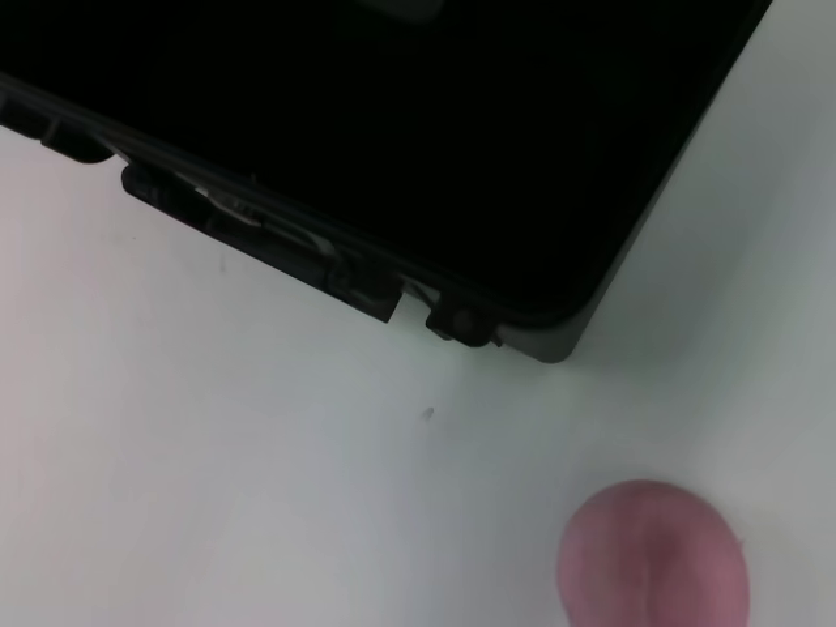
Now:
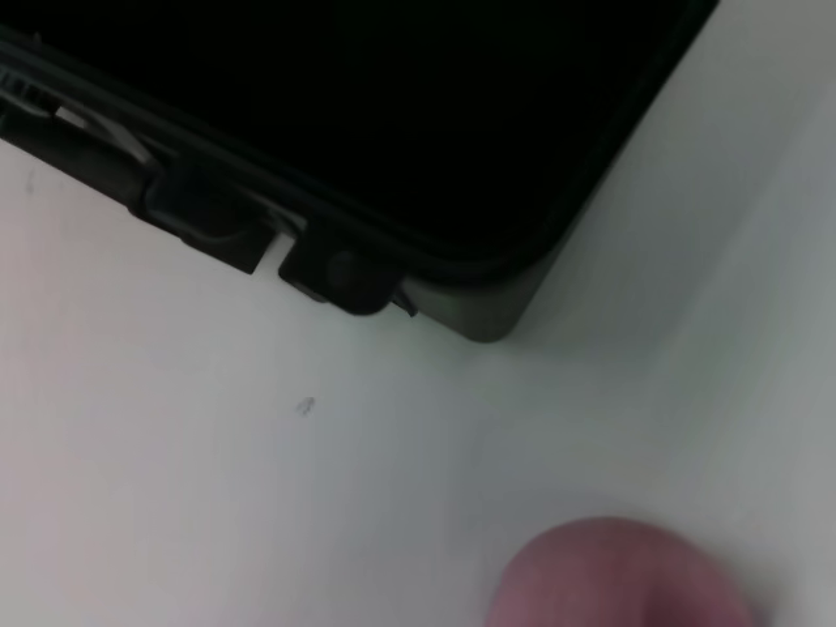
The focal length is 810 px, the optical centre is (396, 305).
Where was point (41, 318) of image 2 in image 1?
[238, 359]
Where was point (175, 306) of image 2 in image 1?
[330, 347]
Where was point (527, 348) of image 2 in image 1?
[583, 366]
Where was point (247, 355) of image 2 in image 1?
[383, 379]
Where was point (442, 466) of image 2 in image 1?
[526, 453]
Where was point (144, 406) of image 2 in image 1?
[313, 418]
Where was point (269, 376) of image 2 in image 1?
[399, 394]
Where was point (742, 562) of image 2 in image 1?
[748, 514]
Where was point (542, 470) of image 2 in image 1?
[599, 453]
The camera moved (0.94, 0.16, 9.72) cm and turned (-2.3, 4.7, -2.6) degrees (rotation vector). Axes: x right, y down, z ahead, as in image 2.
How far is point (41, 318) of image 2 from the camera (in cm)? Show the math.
Same point in image 1: (238, 359)
Lens distortion: small
Corrected for the turn = (238, 359) rotated by (2.3, -4.7, 2.6) degrees = (166, 318)
Disparity in x = 166 - 41 = 125 px
Pixels from centre = 166 - 396 = -230 px
Depth = (focal length × move right - pixels from centre × move ahead) / disparity = (810 × 0.94 - (-230) × 9.72) / 125 = (761.4 - (-2235.6)) / 125 = 2997 / 125 = 24.0 cm
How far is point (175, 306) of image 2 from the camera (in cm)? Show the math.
Same point in image 1: (330, 347)
Lens distortion: small
Corrected for the turn = (330, 347) rotated by (2.3, -4.7, 2.6) degrees = (262, 310)
Disparity in x = 262 - 175 = 87 px
Pixels from centre = 262 - 396 = -134 px
Depth = (focal length × move right - pixels from centre × move ahead) / disparity = (810 × 0.94 - (-134) × 9.72) / 87 = (761.4 - (-1302.48)) / 87 = 2063.88 / 87 = 23.7 cm
